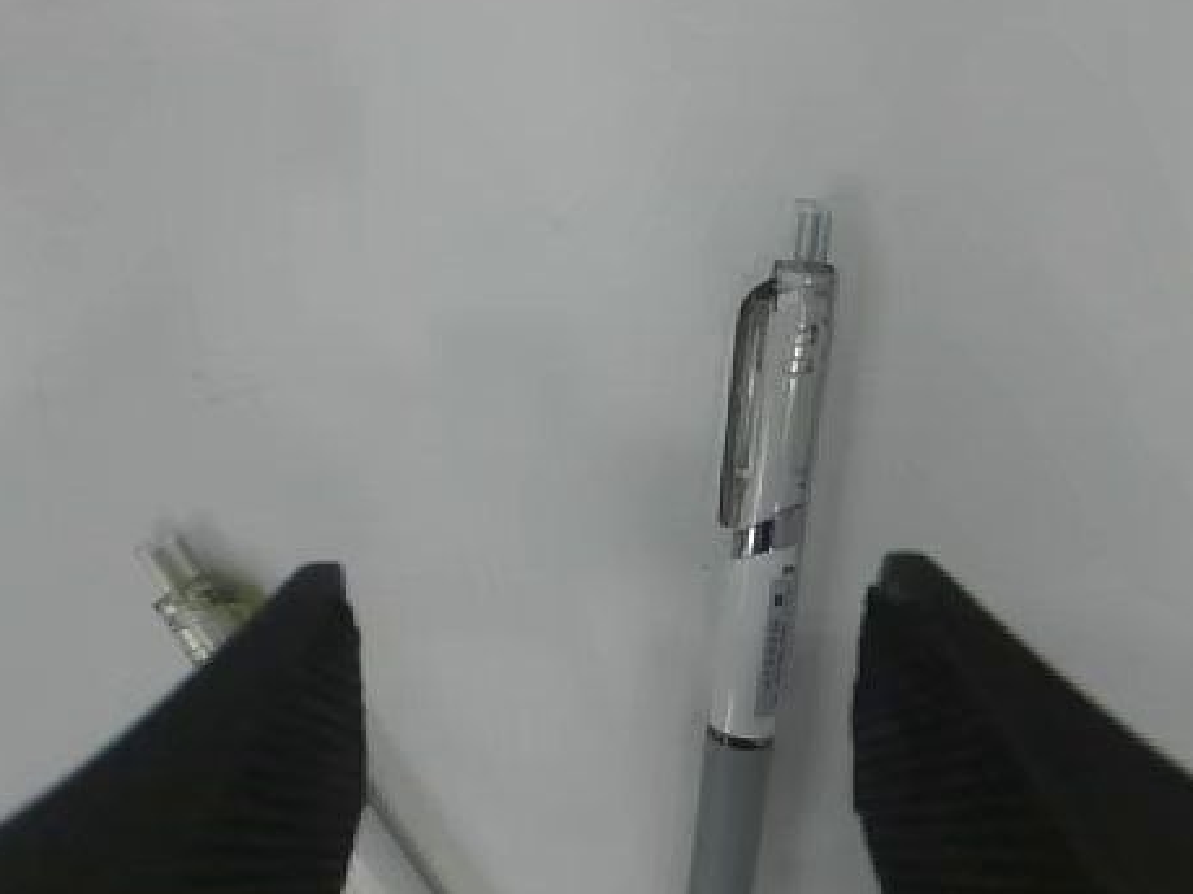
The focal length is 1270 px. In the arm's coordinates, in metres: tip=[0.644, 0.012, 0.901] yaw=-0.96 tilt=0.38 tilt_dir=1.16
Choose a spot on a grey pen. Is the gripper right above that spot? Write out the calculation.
Grey pen: at (783, 326)
Going straight down, the gripper lands at: (713, 407)
Error right in the image ~ 0.012 m
Error up in the image ~ 0.015 m
Image right, in the arm's axes = (cos(yaw), sin(yaw)) = (cos(-0.96), sin(-0.96)) = (0.574, -0.819)
Image up, in the arm's axes = (-sin(yaw), cos(yaw)) = (0.819, 0.574)
Move = error right * image right + error up * image up = 0.012 * (0.574, -0.819) + 0.015 * (0.819, 0.574) = (0.019, -0.001) m
New position = tip + move = (0.644, 0.012) + (0.019, -0.001) = (0.663, 0.011) m
Distance to move = sqrt(0.019**2 + (-0.001)**2) = 0.019 m
Lined up (within 0.02 m)? 0.019 < 0.02, so yes
